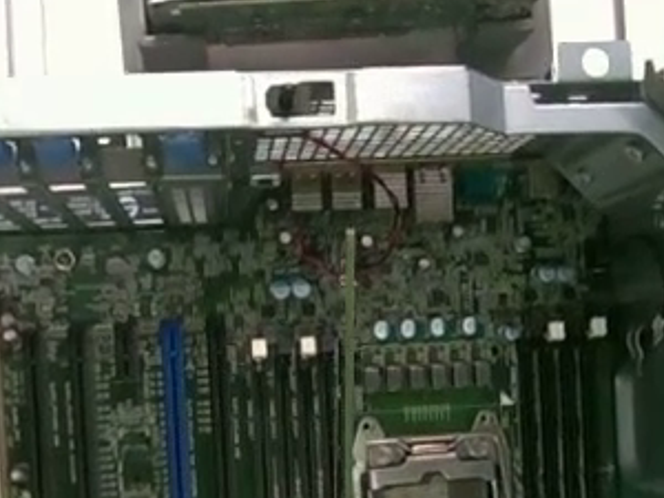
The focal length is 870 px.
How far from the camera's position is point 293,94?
25.9 cm

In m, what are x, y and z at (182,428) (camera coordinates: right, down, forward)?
(-0.067, 0.081, 0.385)

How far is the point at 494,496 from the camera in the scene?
1.303ft

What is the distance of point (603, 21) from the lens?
461 millimetres

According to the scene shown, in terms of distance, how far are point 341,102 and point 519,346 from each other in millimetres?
193

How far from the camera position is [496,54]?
0.440 m

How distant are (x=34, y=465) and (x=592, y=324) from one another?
0.260m

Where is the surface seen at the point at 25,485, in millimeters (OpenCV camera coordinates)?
(-138, 106, 376)

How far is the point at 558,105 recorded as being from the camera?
288 mm

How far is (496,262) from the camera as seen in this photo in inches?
16.44

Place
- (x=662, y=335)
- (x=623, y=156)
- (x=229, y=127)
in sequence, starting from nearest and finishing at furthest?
(x=229, y=127), (x=623, y=156), (x=662, y=335)

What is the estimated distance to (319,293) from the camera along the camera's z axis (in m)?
0.404

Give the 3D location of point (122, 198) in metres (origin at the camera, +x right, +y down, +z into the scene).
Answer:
(-0.077, -0.018, 0.324)

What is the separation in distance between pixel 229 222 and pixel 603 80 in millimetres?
180

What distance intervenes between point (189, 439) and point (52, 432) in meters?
0.061

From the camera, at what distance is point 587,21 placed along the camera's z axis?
0.459 meters

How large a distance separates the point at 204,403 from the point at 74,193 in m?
0.124

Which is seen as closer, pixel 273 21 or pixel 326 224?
pixel 273 21

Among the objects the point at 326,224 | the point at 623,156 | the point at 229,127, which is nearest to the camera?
the point at 229,127

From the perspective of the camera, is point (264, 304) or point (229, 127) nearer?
point (229, 127)

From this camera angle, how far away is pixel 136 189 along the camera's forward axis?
306mm

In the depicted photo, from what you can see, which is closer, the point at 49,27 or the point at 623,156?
the point at 623,156

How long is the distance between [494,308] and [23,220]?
215 mm
